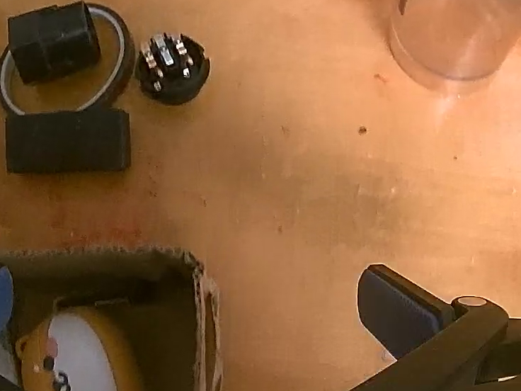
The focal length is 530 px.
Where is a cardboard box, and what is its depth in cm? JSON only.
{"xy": [53, 263], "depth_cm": 20.6}
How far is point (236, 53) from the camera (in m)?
0.307
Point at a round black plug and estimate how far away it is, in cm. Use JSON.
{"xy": [173, 67], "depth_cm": 28.5}
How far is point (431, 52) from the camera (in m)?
0.253
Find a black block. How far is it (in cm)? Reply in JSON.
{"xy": [69, 139], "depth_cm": 27.9}
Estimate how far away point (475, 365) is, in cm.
6.8
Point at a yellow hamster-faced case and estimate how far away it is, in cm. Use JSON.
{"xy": [81, 365], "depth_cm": 20.1}
